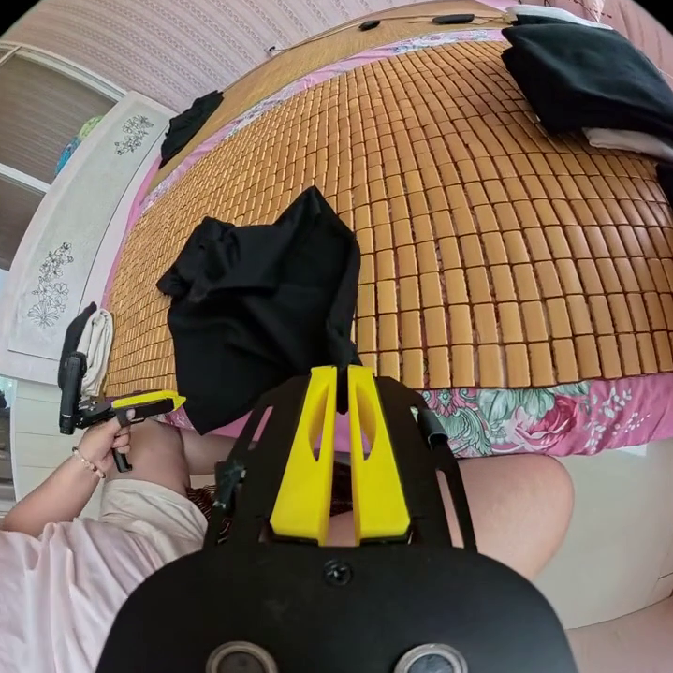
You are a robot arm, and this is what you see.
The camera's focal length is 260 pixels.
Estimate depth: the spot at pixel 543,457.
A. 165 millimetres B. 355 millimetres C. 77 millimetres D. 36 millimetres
A
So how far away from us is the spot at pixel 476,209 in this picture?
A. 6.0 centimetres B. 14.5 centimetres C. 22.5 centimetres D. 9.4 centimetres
C
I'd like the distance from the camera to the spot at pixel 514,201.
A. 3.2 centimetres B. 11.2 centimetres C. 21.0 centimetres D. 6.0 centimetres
C
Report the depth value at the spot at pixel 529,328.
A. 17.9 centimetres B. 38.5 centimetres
A
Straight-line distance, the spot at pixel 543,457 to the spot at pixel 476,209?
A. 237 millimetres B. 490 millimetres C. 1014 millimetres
A
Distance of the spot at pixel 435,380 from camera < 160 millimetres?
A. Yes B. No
B
